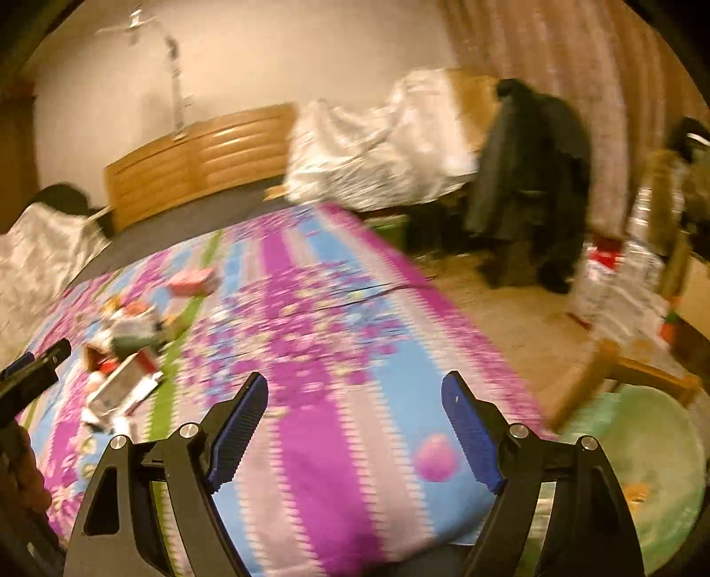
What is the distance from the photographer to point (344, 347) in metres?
0.337

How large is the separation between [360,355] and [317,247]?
0.350 metres

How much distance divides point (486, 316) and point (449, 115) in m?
1.071

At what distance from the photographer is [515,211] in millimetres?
956

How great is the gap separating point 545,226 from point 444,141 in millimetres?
662

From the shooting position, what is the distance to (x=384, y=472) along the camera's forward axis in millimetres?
201

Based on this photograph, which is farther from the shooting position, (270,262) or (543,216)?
(543,216)

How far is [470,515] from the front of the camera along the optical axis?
0.164 metres

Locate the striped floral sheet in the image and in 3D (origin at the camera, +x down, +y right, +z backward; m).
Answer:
(337, 337), at (0.044, -0.022, -0.352)

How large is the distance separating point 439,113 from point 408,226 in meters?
0.697

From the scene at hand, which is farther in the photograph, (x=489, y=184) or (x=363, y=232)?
(x=489, y=184)

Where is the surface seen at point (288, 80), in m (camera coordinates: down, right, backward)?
(-1.536, -0.459, -1.381)

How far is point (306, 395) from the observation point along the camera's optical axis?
0.925ft

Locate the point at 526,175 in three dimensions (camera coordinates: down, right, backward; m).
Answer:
(-0.506, 0.681, -0.841)

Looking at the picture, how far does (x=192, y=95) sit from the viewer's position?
1214 mm

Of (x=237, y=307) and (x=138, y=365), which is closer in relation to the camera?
(x=138, y=365)

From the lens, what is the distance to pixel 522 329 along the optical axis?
1040 mm

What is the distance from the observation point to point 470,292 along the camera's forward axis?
1.290 metres
